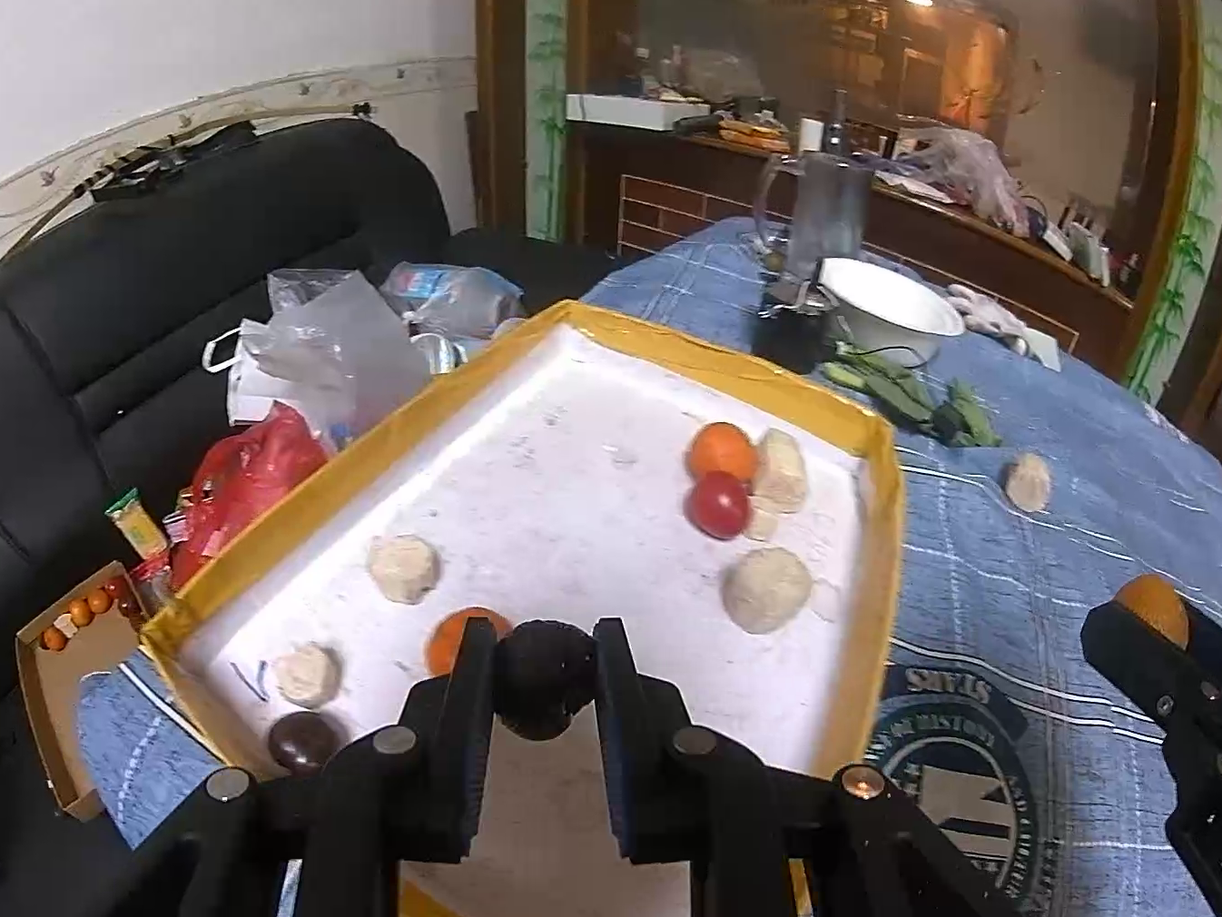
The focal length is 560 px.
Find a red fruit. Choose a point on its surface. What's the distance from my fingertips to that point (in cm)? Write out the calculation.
Where the fingertips would meet: at (542, 635), depth ~ 13.1 cm
Red fruit: at (718, 507), depth ~ 23.1 cm
Forward = object depth - fingertip depth = 23.1 - 13.1 = 10.0 cm
Right of the fingertips ~ 7.5 cm
Down from the fingertips ~ -2.7 cm
Straight-line distance = sqrt(forward**2 + right**2 + down**2) = sqrt(10.0**2 + 7.5**2 + (-2.7)**2) = 12.8 cm
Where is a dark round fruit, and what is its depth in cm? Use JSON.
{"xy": [304, 741], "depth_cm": 14.8}
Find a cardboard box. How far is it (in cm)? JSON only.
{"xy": [93, 638], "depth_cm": 48.1}
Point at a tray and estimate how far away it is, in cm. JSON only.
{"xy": [541, 462], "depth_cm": 27.3}
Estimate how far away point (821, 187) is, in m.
0.409
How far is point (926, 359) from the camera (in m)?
0.363
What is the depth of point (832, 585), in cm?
22.6
